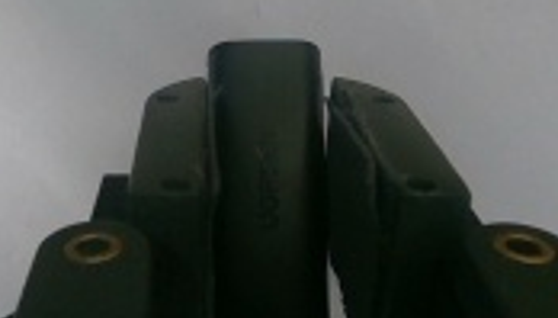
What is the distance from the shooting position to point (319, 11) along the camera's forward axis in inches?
6.50

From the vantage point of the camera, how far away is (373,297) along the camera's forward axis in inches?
3.21

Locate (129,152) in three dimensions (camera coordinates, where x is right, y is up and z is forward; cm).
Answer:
(-3.2, 0.1, 14.7)

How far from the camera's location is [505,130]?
160mm

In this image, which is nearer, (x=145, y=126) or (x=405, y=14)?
(x=145, y=126)

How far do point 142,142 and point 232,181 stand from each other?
0.050 feet

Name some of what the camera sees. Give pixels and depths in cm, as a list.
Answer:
- small black block [267, 220]: 9.5 cm

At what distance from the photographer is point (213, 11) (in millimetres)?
161

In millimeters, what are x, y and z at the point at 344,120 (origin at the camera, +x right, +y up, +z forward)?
(8, 5, 94)

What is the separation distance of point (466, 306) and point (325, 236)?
0.090ft

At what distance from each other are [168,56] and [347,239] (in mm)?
82

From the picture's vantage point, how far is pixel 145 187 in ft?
0.251

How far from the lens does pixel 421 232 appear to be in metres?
0.077

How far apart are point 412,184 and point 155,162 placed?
1.16 inches

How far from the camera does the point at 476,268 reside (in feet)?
0.235

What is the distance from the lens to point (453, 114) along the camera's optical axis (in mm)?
160

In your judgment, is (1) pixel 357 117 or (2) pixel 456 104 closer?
(1) pixel 357 117
